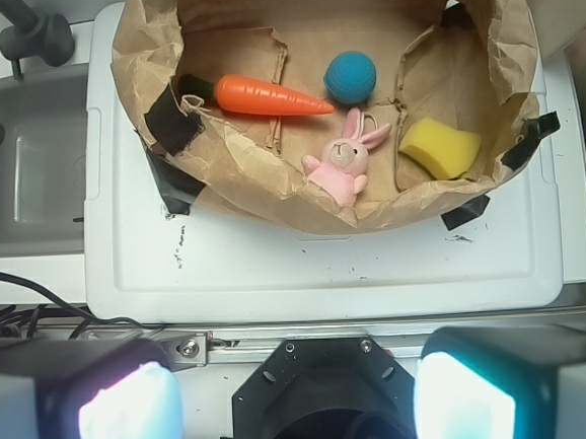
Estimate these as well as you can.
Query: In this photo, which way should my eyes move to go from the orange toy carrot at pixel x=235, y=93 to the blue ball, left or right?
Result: Right
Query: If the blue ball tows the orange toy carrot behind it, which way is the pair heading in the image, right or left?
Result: Right
